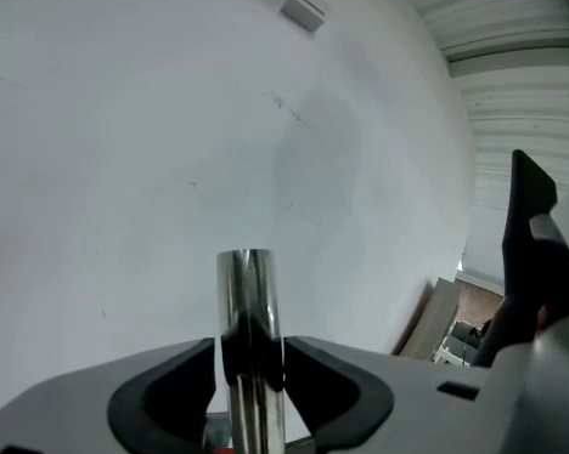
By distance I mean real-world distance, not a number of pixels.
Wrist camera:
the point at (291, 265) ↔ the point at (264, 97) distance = 29.7 cm.
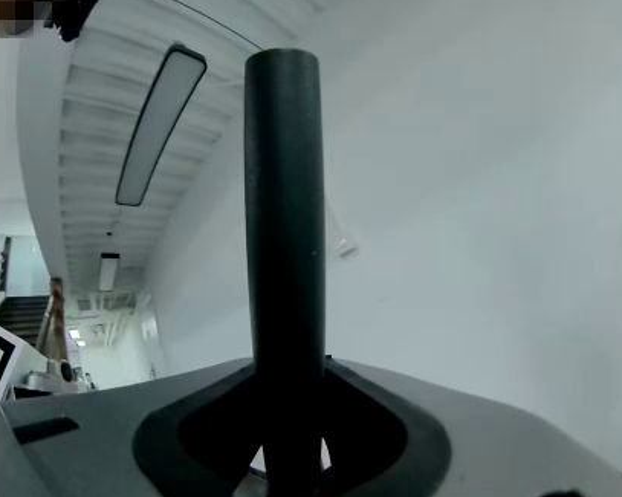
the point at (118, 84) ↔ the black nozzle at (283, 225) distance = 169.4 cm.
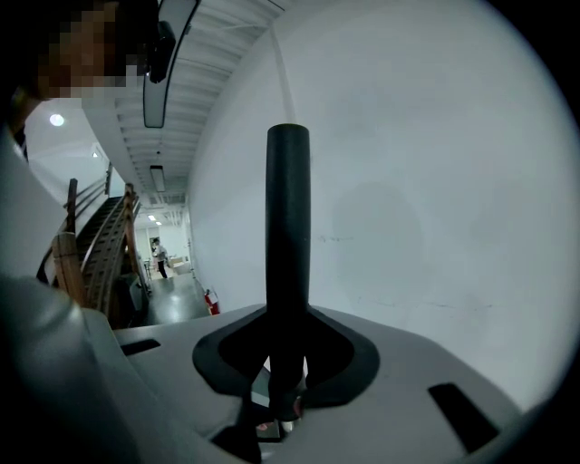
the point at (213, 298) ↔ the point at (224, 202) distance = 132.5 cm.
